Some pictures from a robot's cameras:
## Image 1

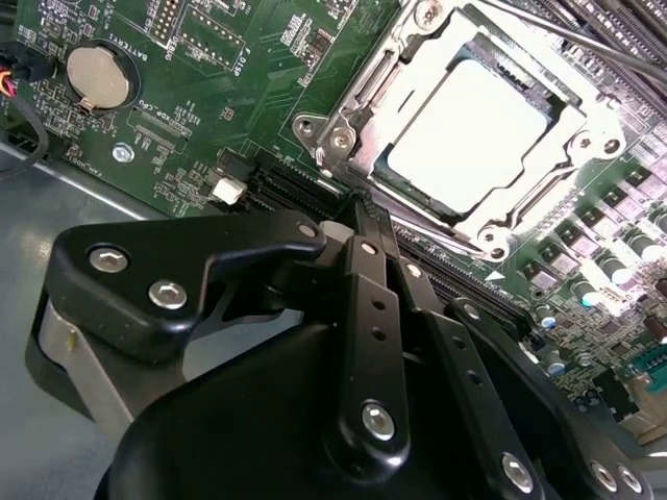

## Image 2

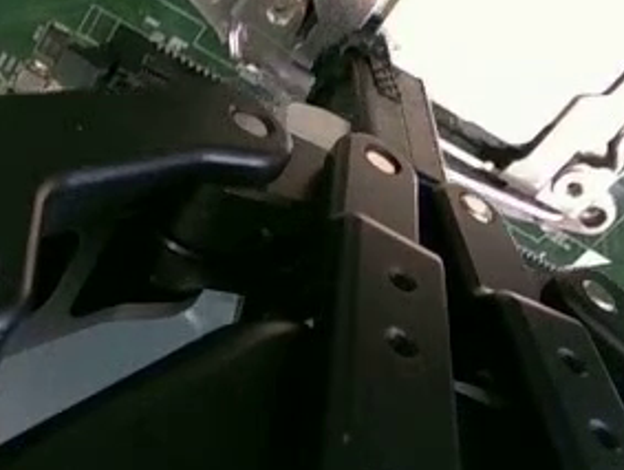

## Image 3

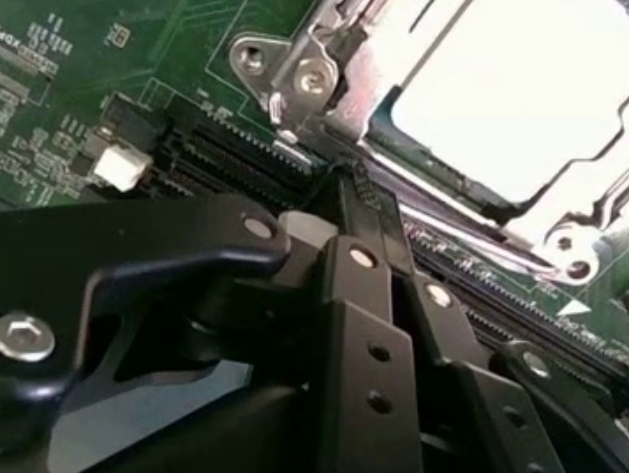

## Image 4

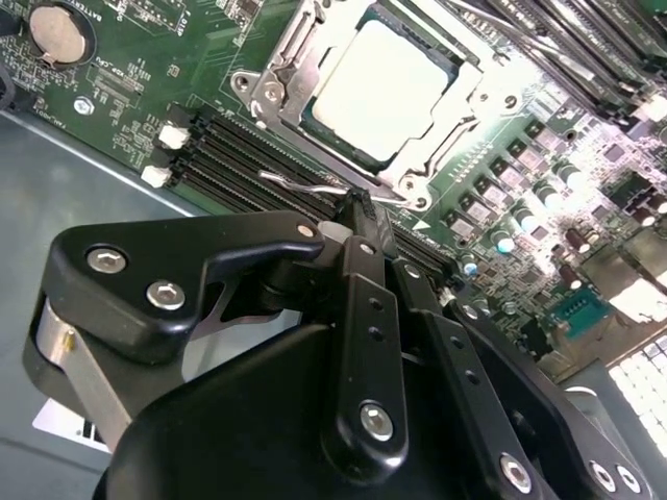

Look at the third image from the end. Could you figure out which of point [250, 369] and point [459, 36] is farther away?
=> point [459, 36]
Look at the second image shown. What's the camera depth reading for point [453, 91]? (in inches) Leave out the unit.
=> 6.3
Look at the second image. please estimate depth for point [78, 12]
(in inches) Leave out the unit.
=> 6.3
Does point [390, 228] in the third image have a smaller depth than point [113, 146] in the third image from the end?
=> nope
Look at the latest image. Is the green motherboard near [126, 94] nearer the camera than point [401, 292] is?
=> nope
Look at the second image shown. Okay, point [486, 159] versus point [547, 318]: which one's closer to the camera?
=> point [547, 318]
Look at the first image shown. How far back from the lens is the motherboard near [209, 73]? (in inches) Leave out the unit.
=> 5.5
